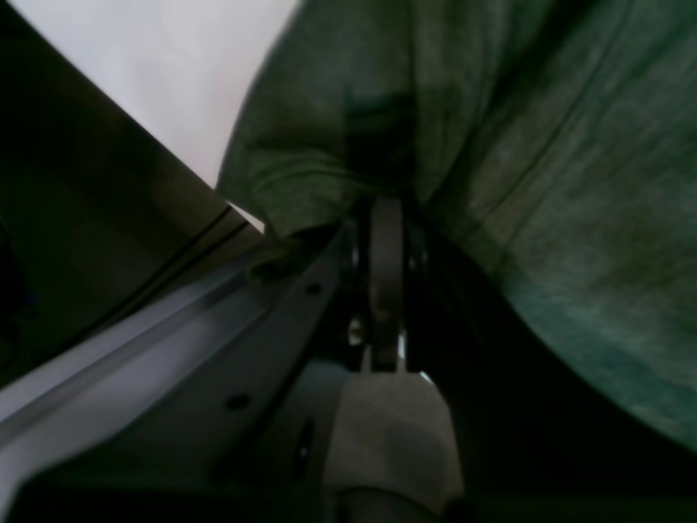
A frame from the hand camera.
Depth order question: does the table at 167,73 come after the spot at 581,182 going away from the camera? (yes/no)
Answer: yes
What is the distance between the camera and the spot at 324,43? (Unit: millimetres)
Answer: About 117 mm from the camera.
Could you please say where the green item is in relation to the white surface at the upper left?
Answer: The green item is lying on the white surface.
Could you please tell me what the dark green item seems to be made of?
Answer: Fabric
Camera distance of the spot at 57,284? (Unit: millimetres)
Answer: It's 1513 mm away.
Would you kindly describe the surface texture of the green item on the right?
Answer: Wrinkled, with folds and creases
